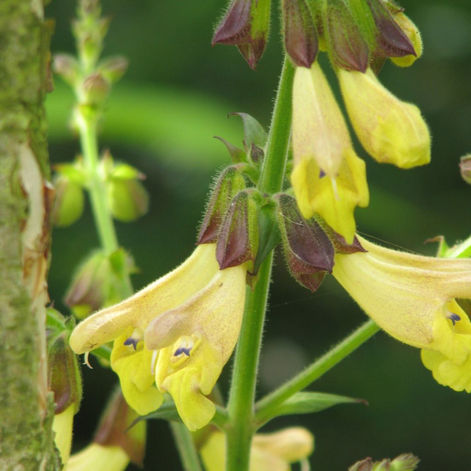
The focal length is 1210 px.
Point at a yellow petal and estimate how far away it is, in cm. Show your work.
Pixel: (199, 341)
Endpoints: (177, 408), (226, 268)
Apparent size = √((226 - 177)² + (408 - 268)²) = 148 px
True size ≈ 2.1 cm
Depth = focal length · true size / apparent size = 1210 · 2.1 / 148 = 17.2 cm
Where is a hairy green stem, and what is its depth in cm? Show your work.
Pixel: (314, 370)
Endpoints: (255, 416), (376, 324)
Apparent size = √((376 - 255)² + (416 - 324)²) = 152 px
True size ≈ 2.4 cm
Depth = focal length · true size / apparent size = 1210 · 2.4 / 152 = 19.1 cm
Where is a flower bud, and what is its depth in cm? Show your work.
Pixel: (62, 382)
Endpoints: (55, 310), (66, 462)
Apparent size = √((66 - 55)² + (462 - 310)²) = 152 px
True size ≈ 2.3 cm
Depth = focal length · true size / apparent size = 1210 · 2.3 / 152 = 18.3 cm
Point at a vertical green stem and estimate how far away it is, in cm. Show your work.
Pixel: (97, 184)
Endpoints: (79, 111), (109, 253)
Apparent size = √((109 - 79)² + (253 - 111)²) = 145 px
True size ≈ 3.3 cm
Depth = focal length · true size / apparent size = 1210 · 3.3 / 145 = 27.5 cm
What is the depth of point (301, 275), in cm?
17.8
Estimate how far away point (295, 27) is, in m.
0.171
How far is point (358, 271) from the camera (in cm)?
18.0
